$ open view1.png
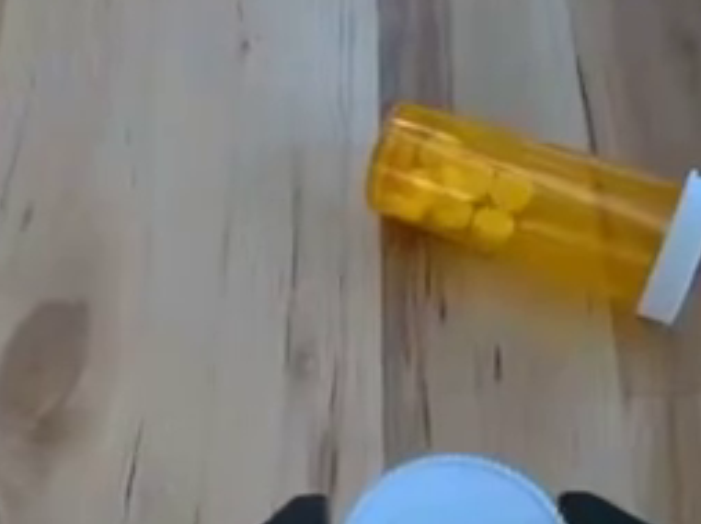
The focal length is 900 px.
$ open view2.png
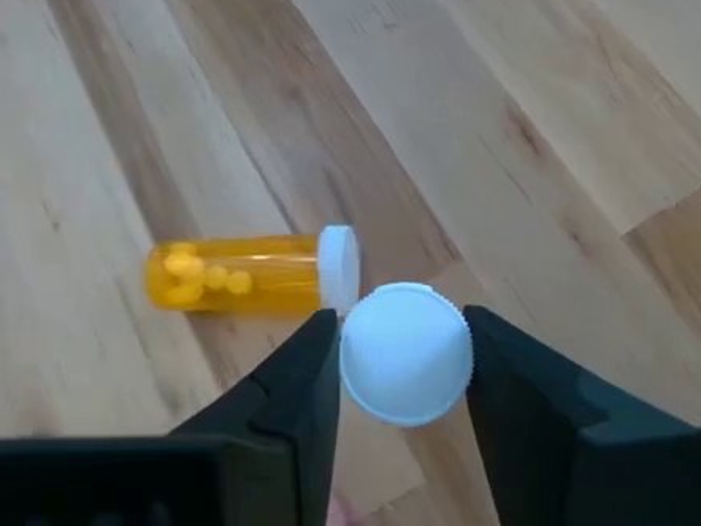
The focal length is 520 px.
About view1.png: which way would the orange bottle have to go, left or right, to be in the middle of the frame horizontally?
Left.
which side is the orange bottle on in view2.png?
Left.
